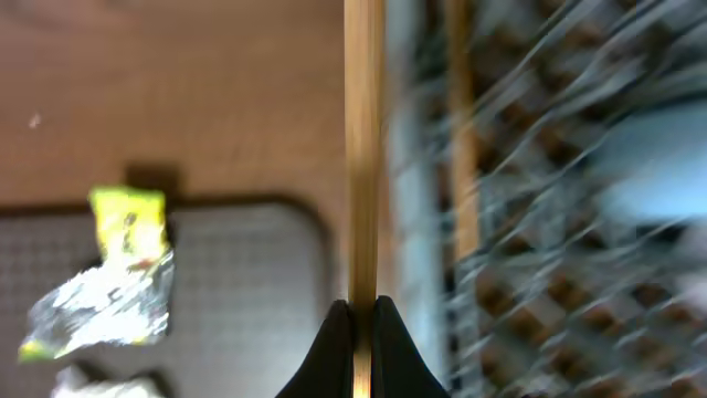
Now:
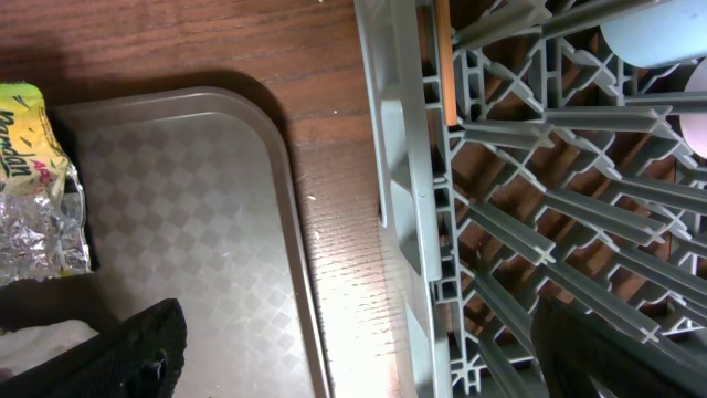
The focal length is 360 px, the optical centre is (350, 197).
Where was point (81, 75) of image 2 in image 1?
[188, 189]
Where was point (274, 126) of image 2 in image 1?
[322, 239]
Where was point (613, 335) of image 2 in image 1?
on the gripper
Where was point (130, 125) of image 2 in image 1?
[215, 227]
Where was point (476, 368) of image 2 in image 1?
out of view
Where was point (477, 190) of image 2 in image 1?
[491, 310]
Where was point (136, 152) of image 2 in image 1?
[215, 248]
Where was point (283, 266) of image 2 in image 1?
hidden
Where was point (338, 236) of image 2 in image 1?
hidden
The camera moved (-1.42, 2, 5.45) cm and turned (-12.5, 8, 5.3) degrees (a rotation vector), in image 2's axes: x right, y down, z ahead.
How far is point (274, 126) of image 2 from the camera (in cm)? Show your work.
In image 1: (322, 239)
Lens distortion: small
With the camera's turn undone = (322, 239) rotated by (12.5, -8, -5.3) degrees = (271, 165)
Parallax in y = 165 - 126 = 39 px
Pixels from centre = 165 - 197 = -32 px
Depth = (focal length * move down - pixels from centre * move ahead) / parallax = (360 * 2 - (-32) * 5.45) / 39 = (720 - (-174.4)) / 39 = 894.4 / 39 = 22.9 cm
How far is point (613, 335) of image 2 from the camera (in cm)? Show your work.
In image 1: it moves with the camera, so can't triangulate
Depth ~ 7.0 cm
